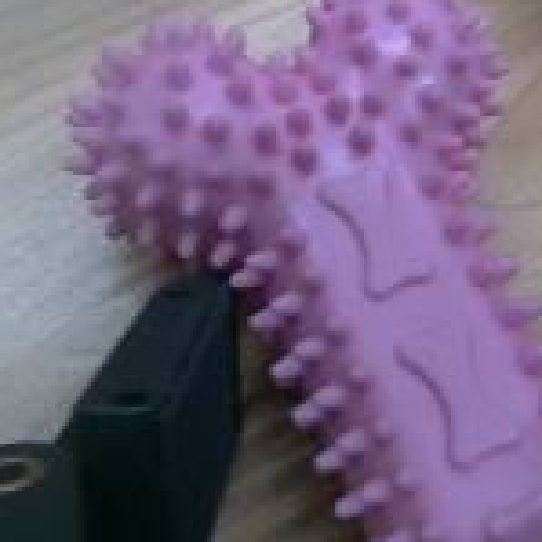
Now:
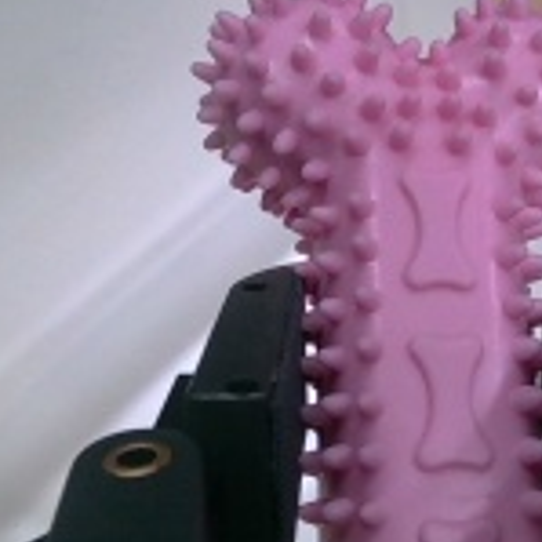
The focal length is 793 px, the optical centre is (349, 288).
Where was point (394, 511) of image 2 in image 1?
moved
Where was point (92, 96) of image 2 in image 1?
out of view
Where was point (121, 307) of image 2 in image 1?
out of view
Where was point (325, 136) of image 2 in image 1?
moved
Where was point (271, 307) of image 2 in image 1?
on the gripper
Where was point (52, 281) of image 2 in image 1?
out of view
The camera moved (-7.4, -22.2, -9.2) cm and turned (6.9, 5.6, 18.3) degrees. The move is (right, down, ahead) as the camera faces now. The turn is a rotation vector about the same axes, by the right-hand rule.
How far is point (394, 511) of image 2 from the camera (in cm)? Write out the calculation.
Match in image 1: it moved, so can't triangulate
Depth ≈ 8.0 cm
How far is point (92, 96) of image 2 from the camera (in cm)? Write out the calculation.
Match in image 1: out of view, so can't triangulate
Depth ≈ 24.3 cm
